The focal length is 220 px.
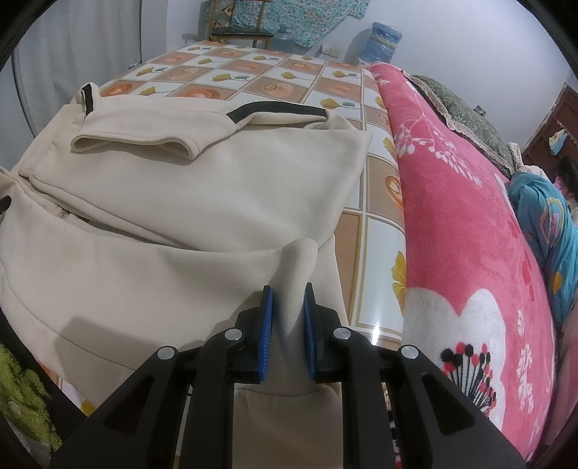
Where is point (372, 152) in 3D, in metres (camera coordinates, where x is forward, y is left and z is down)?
(0.240, -0.104, -0.103)

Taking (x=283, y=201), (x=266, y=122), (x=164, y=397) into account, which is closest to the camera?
(x=164, y=397)

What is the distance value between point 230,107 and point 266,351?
0.220m

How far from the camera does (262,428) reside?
0.283 ft

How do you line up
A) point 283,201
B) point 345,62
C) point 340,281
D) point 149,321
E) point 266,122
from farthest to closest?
point 345,62, point 266,122, point 283,201, point 340,281, point 149,321

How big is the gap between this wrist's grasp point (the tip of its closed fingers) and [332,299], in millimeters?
27

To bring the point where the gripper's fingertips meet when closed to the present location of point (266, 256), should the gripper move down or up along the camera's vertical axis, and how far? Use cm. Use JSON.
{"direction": "up", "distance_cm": 2.6}

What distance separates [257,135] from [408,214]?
0.174 metres

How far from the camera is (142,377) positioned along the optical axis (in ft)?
0.171

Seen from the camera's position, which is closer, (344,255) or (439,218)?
(344,255)

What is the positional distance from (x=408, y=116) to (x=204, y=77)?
0.381 meters

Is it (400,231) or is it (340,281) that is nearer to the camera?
(340,281)

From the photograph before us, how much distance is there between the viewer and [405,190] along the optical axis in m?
0.227

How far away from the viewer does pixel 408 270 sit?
0.567 feet

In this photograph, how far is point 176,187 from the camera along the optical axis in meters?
0.156

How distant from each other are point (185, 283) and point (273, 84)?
370mm

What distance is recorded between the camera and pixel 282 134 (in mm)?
216

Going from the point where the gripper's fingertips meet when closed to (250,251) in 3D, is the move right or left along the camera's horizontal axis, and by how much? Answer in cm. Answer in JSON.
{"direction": "left", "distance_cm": 2.3}

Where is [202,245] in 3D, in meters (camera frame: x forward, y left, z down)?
(0.133, 0.053, 0.005)

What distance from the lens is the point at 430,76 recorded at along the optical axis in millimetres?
1217

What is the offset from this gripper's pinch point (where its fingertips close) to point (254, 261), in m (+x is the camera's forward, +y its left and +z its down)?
(0.000, 0.020, -0.023)

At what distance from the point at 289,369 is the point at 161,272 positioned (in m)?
0.097

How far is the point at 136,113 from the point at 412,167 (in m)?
0.336

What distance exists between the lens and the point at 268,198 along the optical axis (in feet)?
0.551

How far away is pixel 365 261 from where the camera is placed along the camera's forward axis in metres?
0.156

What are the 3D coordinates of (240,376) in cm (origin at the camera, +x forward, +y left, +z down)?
(6.5, 1.6, 4.8)
